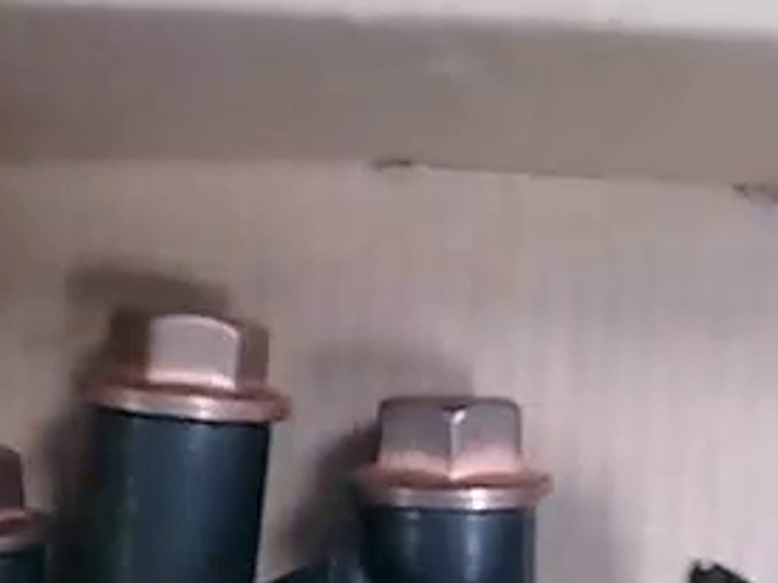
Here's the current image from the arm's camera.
The copper-coloured flanged bolt at (190, 369) — depth?
(a) 4 centimeters
(b) 12 centimeters
(c) 2 centimeters
(d) 7 centimeters
Answer: b
